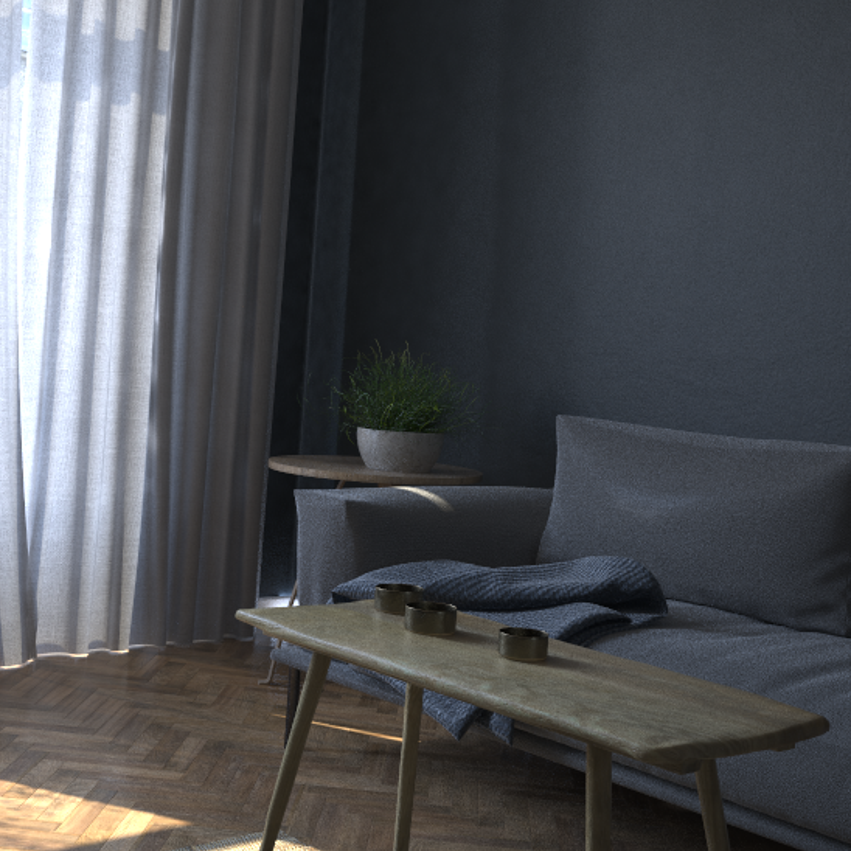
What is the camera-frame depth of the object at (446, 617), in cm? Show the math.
Opposite edges: (376, 596), (547, 656)
True size across the line of sight ≈ 24.9 cm
Size in the image = √((547 - 376)² + (656 - 596)²) = 181 px
Focal length ≈ 1380 px
Depth = focal length · true size / size in the image = 1380 · 24.9 / 181 = 189.8 cm
